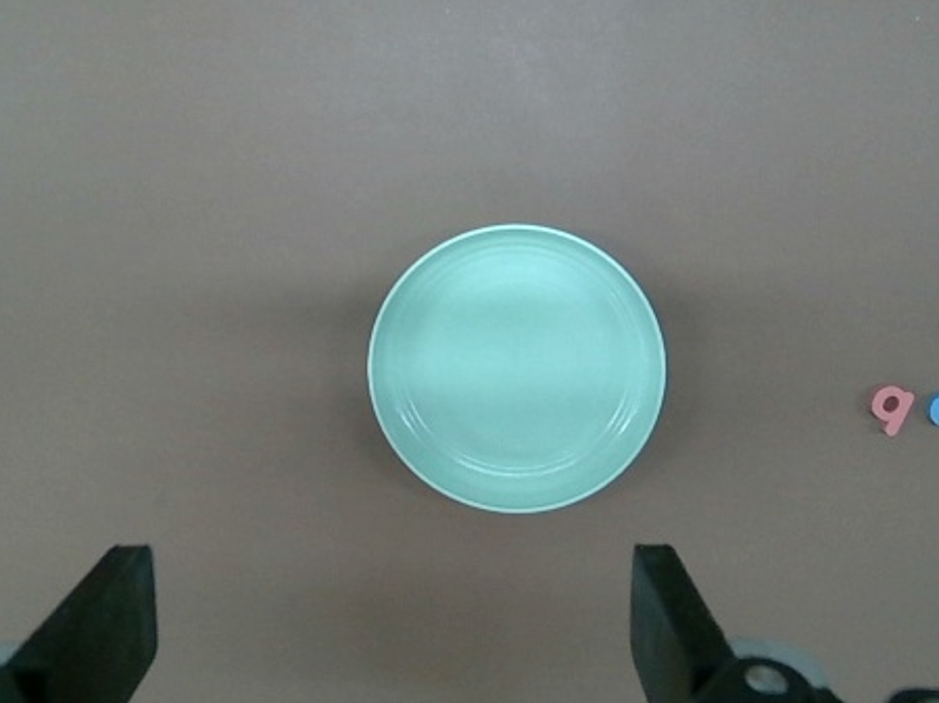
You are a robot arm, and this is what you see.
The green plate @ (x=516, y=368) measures 20 centimetres across.
